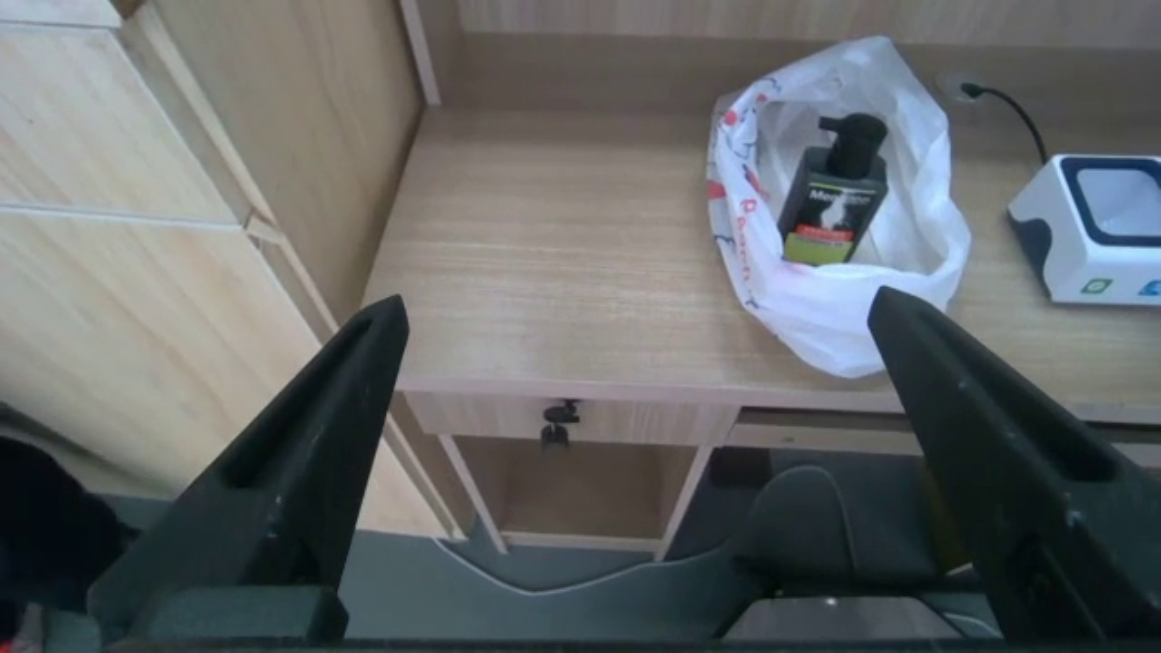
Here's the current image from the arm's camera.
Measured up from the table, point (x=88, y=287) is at 1.9 cm.
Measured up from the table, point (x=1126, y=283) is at 2.9 cm.
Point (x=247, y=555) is 31.8 cm above the table.
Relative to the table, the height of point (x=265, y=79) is 16.4 cm.
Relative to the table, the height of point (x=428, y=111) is 0.0 cm.
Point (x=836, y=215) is 6.4 cm above the table.
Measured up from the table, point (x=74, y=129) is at 17.5 cm.
